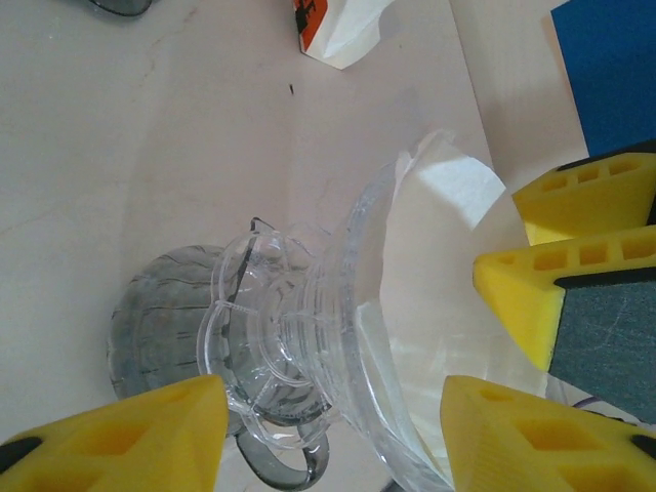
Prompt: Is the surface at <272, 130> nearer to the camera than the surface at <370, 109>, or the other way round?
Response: surface at <272, 130>

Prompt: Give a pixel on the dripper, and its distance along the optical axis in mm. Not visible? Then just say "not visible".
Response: <359, 309>, 91 millimetres

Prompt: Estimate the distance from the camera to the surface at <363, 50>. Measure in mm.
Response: 389

